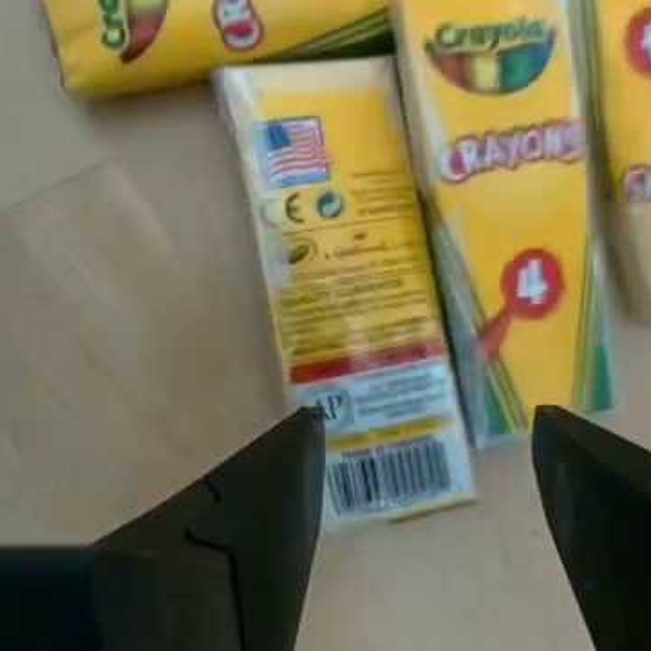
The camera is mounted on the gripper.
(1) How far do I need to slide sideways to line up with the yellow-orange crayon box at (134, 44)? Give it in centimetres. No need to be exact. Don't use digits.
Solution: five centimetres to the left
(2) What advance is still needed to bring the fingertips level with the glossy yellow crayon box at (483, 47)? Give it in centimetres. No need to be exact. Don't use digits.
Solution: four centimetres
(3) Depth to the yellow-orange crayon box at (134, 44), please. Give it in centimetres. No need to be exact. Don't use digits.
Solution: eleven centimetres
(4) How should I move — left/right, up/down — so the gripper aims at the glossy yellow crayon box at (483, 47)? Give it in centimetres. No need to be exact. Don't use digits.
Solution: one centimetre to the right and seven centimetres up
